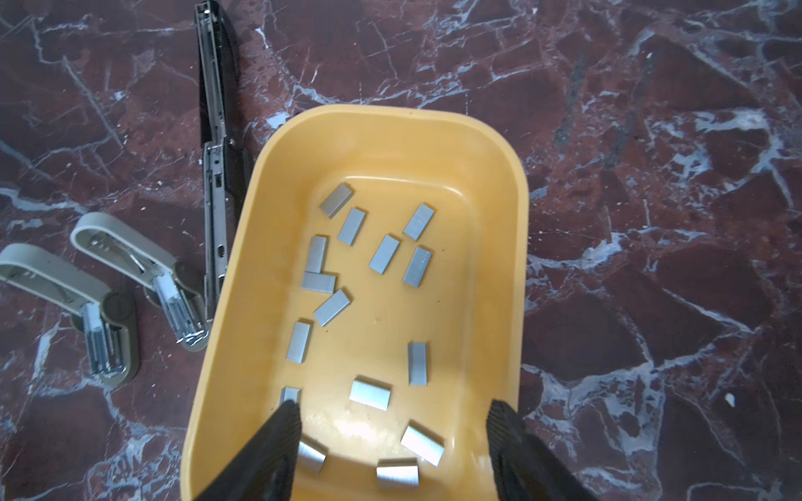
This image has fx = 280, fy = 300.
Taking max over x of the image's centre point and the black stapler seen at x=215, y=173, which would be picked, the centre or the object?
The centre.
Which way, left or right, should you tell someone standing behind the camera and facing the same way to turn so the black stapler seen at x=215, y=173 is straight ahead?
Left.
